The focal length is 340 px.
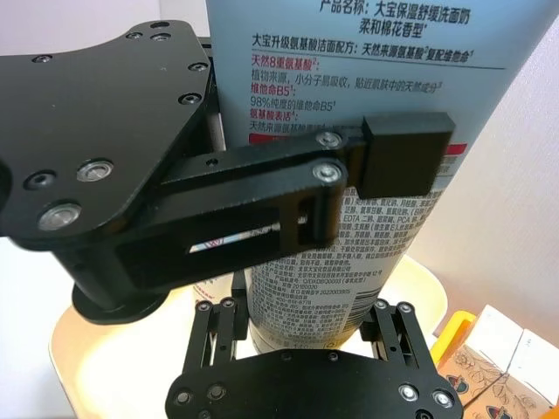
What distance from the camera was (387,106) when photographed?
0.225 feet

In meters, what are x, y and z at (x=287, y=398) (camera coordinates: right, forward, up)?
(0.002, 0.106, -0.059)

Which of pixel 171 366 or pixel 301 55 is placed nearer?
pixel 301 55

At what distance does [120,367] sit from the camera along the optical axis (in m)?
0.35

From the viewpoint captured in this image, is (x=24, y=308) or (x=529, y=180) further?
(x=24, y=308)

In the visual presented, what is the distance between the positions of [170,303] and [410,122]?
1.307 feet

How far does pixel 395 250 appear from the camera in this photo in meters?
0.10

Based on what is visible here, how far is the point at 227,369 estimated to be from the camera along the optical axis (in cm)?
11.6

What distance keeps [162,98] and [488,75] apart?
0.07m

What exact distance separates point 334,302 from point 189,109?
0.08m

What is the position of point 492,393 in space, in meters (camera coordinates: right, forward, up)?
(0.182, 0.293, -0.159)

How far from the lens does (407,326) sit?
140 millimetres

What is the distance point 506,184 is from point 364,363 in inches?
10.70

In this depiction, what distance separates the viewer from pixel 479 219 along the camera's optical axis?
0.34m

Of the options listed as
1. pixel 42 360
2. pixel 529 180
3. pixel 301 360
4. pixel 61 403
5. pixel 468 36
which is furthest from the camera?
pixel 42 360

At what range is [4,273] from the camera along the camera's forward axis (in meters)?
0.43

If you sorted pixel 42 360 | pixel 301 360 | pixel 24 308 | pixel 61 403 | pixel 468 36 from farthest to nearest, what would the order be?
pixel 24 308 → pixel 42 360 → pixel 61 403 → pixel 301 360 → pixel 468 36

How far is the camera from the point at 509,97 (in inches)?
11.23

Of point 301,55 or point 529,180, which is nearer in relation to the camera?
point 301,55

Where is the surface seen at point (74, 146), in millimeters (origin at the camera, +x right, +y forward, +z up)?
(-38, 62, 12)

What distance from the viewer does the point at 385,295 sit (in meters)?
0.44

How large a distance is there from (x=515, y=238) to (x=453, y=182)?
0.08 metres
